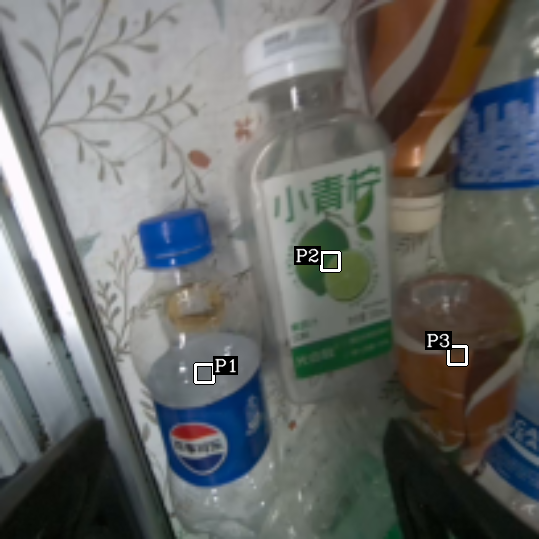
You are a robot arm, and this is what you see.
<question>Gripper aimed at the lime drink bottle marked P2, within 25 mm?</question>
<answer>no</answer>
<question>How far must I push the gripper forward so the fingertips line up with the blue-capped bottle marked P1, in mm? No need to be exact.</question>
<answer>33 mm more.</answer>
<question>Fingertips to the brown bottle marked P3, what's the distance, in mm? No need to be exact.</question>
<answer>That's about 109 mm.</answer>
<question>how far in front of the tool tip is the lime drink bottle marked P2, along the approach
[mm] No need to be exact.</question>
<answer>Still 56 mm.</answer>
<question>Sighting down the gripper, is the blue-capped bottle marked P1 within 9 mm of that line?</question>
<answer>no</answer>
